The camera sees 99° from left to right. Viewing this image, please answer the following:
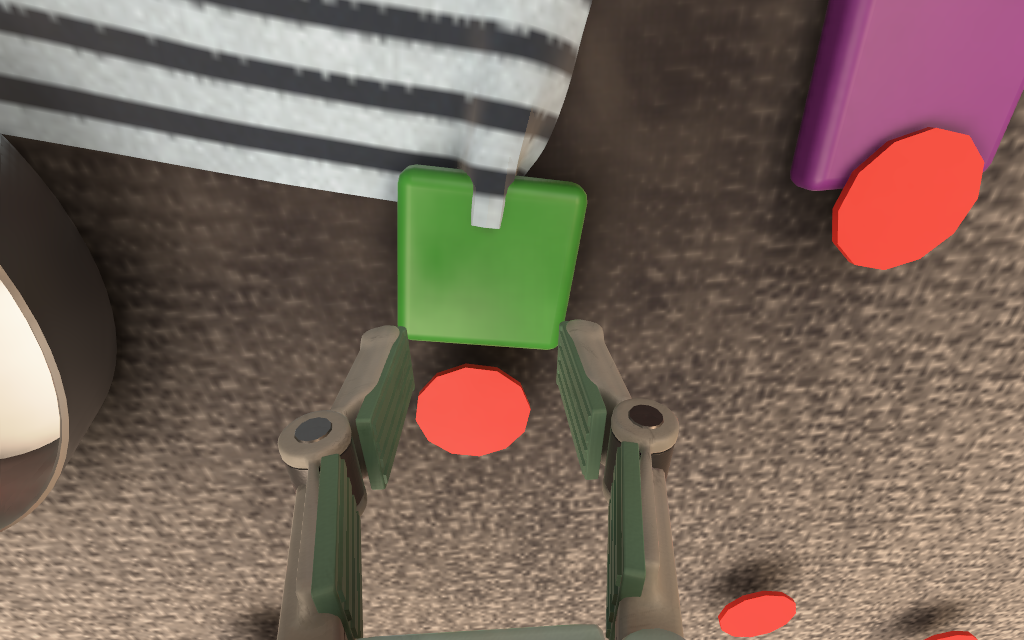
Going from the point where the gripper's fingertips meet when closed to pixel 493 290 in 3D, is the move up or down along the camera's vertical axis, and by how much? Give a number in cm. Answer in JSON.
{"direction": "up", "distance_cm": 2.9}

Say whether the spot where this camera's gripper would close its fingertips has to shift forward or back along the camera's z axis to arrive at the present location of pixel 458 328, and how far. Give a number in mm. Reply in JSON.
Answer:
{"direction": "forward", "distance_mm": 44}

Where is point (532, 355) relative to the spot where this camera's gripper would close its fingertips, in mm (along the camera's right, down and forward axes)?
(18, -1, 77)

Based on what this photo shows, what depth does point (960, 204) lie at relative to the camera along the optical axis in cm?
16.2

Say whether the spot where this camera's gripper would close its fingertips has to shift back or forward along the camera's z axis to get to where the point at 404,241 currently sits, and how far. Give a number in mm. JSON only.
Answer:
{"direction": "forward", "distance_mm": 27}

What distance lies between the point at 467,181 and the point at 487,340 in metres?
0.064

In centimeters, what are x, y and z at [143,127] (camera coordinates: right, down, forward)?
(-13.1, -6.8, 15.5)

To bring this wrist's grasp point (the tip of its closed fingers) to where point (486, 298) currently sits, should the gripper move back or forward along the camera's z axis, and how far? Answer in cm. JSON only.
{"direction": "forward", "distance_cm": 3.9}

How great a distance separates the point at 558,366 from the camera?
14.5 cm

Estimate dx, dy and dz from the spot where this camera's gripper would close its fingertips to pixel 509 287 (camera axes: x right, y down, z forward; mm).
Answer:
(7, -31, 37)

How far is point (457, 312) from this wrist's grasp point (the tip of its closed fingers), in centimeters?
4.8

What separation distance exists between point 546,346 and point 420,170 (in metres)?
0.085

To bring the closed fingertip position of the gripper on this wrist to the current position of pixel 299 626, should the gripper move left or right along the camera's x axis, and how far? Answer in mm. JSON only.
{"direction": "left", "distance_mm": 25}

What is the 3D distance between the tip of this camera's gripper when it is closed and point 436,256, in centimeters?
5.5

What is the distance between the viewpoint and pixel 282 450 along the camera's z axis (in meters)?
0.093

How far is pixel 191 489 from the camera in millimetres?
243

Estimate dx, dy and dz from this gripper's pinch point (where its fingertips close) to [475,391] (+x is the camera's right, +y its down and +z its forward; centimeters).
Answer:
(-0.8, 1.3, 5.7)

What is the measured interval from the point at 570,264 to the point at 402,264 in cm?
6.4

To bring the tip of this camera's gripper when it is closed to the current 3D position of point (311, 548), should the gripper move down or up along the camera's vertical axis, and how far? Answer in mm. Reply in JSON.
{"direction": "down", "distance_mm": 21}

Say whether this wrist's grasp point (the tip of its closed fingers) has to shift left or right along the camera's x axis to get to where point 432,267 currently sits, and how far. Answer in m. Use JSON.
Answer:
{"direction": "left", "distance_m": 0.022}
